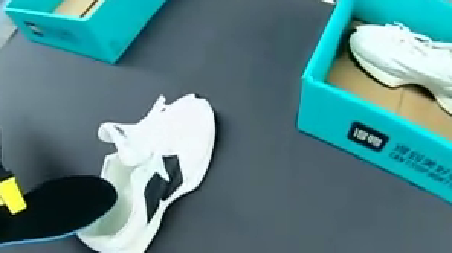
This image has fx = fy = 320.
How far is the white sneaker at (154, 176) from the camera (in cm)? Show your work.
Real size ≈ 15.1 cm
Edge pixels: (103, 166), (198, 185)
Apparent size = √((198 - 103)² + (185 - 166)²) = 97 px
Depth = focal length · real size / apparent size = 320 · 15.1 / 97 = 49.8 cm
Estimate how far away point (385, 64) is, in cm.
47.7
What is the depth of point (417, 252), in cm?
42.3
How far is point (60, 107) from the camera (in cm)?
61.9
